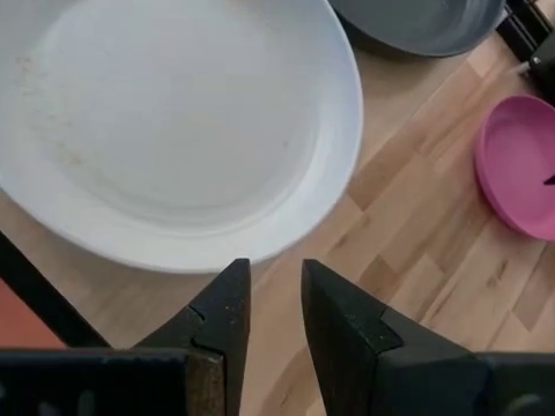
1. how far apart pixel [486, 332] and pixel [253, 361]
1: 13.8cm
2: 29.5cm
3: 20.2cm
2
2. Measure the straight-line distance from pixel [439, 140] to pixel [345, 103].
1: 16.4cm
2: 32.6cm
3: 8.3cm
2
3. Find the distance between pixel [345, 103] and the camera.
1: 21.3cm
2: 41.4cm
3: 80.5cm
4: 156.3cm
1
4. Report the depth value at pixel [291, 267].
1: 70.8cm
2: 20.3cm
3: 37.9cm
3
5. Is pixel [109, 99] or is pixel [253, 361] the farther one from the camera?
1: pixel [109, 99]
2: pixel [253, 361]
2
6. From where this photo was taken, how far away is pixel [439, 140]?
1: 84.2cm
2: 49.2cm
2
